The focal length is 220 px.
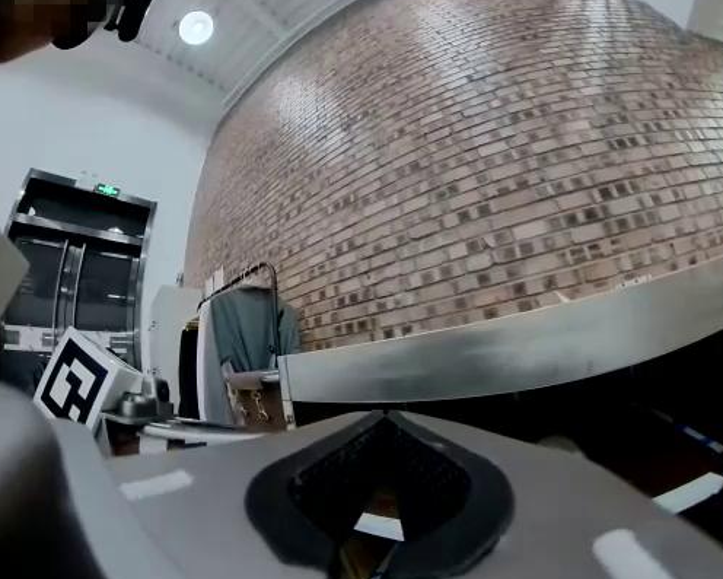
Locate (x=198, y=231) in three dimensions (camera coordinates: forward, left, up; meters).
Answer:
(2.475, 2.048, 0.745)

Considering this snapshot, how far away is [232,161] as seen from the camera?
7.290ft

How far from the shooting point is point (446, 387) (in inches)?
8.67

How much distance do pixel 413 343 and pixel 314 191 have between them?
3.975 feet

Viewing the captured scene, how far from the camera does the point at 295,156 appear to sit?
4.687 feet

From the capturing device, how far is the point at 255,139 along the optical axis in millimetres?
1948

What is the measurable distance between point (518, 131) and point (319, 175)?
40.46 inches

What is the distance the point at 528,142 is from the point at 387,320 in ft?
2.957

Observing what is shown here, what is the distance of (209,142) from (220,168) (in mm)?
1823

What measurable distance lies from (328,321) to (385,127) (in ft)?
3.369

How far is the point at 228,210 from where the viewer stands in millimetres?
1966

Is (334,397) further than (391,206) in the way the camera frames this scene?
No

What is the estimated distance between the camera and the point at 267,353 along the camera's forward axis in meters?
0.889

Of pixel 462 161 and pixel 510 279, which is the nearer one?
pixel 510 279

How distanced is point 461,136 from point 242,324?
46.91 inches

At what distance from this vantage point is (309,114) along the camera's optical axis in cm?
145.2

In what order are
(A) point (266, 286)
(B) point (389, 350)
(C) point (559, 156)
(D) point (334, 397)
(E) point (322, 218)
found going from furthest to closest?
(E) point (322, 218) > (A) point (266, 286) > (C) point (559, 156) > (D) point (334, 397) > (B) point (389, 350)

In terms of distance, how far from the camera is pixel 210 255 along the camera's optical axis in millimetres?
2053

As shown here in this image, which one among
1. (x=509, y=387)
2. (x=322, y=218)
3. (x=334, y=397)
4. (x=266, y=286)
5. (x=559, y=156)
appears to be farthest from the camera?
(x=322, y=218)

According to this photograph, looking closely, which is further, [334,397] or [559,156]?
[559,156]

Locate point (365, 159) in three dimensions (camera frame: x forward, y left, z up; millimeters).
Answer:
(1050, -6, 663)

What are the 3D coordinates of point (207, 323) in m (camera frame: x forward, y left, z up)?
(0.745, 0.575, -0.116)

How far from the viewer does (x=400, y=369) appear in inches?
10.02
